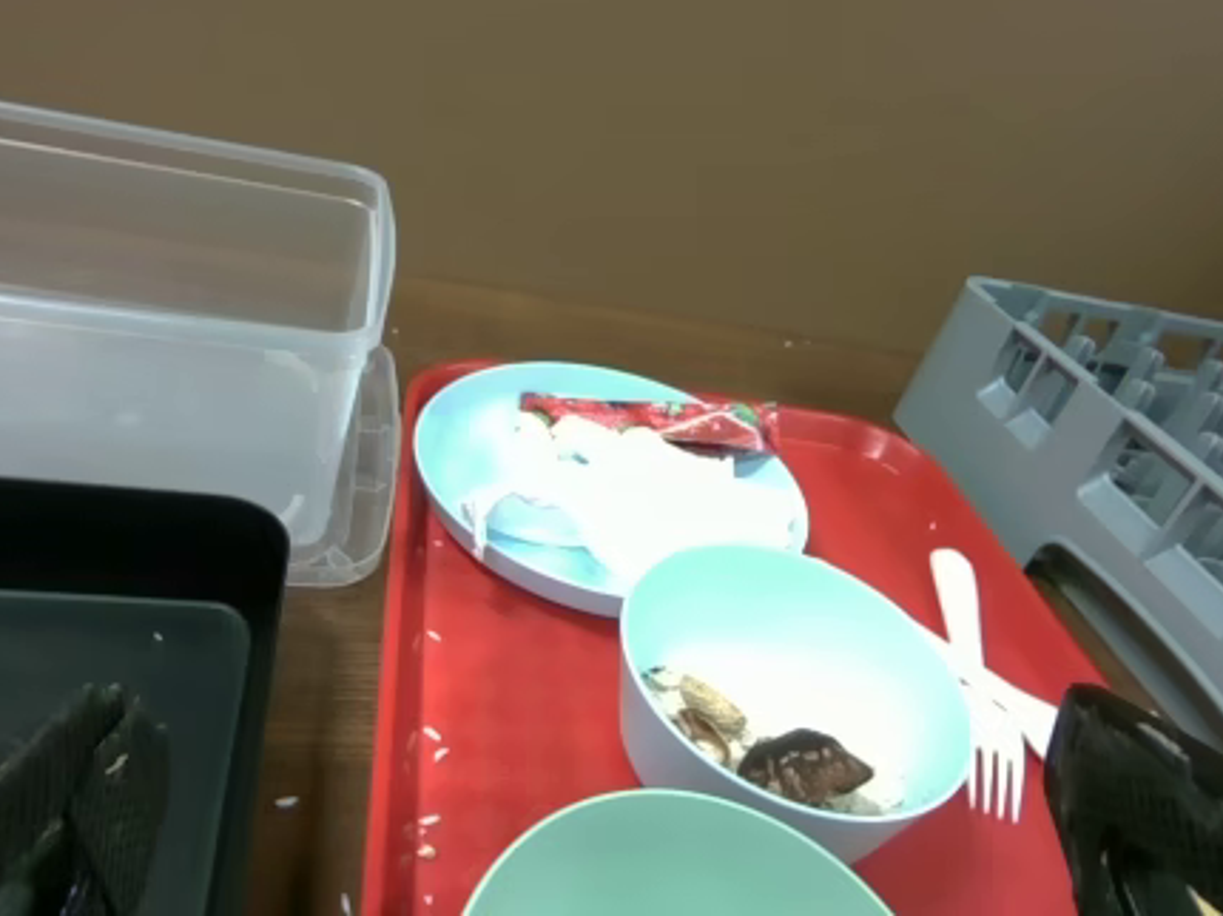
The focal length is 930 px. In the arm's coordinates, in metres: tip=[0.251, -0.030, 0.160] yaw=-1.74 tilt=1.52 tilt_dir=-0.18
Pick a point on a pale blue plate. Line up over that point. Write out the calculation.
Pale blue plate: at (465, 422)
Spot straight below the gripper: below the picture
Offset right in the picture ≈ -0.032 m
Offset up in the picture ≈ 0.318 m
Picture right, in the arm's axes = (cos(yaw), sin(yaw)) = (cos(-1.74), sin(-1.74)) = (-0.168, -0.986)
Picture up, in the arm's axes = (-sin(yaw), cos(yaw)) = (0.986, -0.168)
Move = offset right × picture right + offset up × picture up = -0.032 × (-0.168, -0.986) + 0.318 × (0.986, -0.168) = (0.319, -0.022) m
Target = tip + move = (0.251, -0.030) + (0.319, -0.022) = (0.570, -0.052) m
Distance to move = √(0.319² + (-0.022)²) = 0.320 m
Lined up before the move (within 0.02 m)? 0.320 ≥ 0.02, so no
